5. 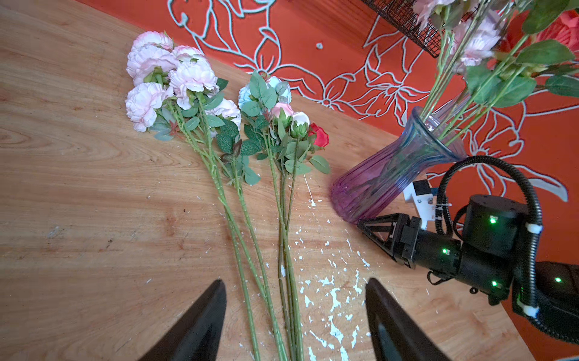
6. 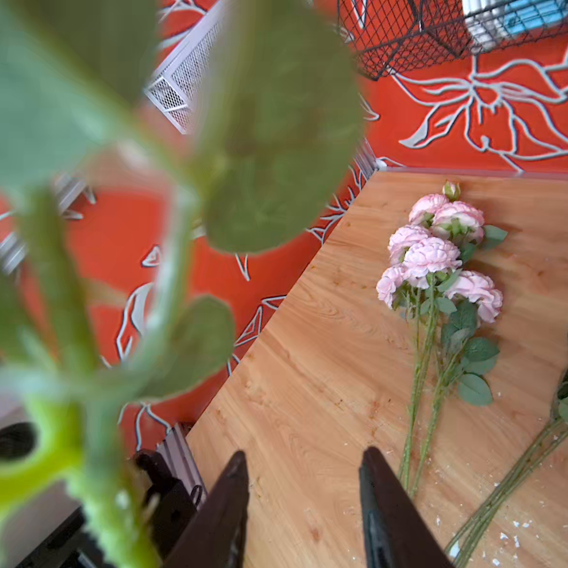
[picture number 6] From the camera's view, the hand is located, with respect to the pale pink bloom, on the left.
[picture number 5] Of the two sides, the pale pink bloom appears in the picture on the left.
